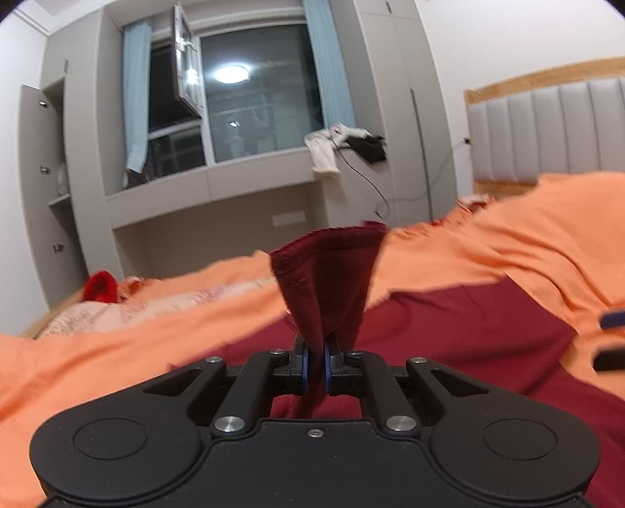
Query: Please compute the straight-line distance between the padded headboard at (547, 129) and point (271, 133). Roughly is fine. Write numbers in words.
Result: Seven feet
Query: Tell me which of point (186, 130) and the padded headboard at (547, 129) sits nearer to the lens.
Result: The padded headboard at (547, 129)
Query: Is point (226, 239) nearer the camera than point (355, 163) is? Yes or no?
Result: No
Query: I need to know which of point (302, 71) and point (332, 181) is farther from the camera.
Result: Point (302, 71)
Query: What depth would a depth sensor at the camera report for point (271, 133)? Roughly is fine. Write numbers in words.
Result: Eight feet
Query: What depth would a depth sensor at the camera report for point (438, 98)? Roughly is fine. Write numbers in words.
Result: Six feet
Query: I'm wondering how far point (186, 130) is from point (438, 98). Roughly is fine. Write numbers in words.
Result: Six feet
